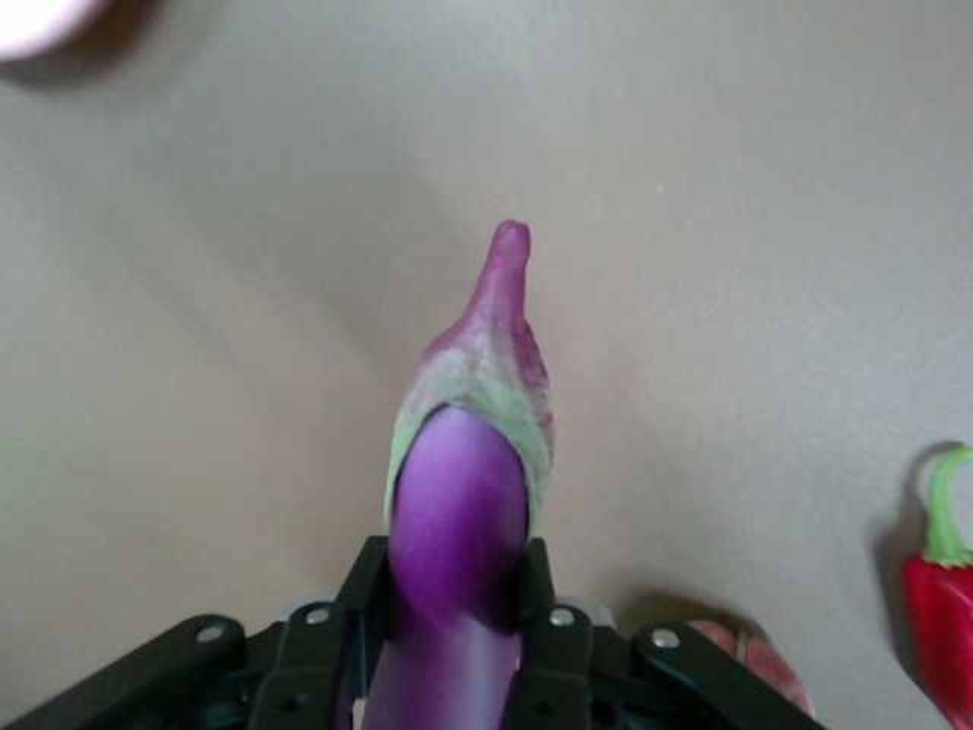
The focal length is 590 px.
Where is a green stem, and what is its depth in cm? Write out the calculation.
Pixel: (944, 551)
Opposite edges: (947, 452), (947, 566)
Size in the image = 566 − 452 = 114 px
True size ≈ 5.0 cm
Depth = focal length × true size ÷ size in the image = 590 × 5.0 ÷ 114 = 25.9 cm
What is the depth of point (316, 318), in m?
0.322
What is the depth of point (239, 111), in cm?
30.8
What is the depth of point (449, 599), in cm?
12.4
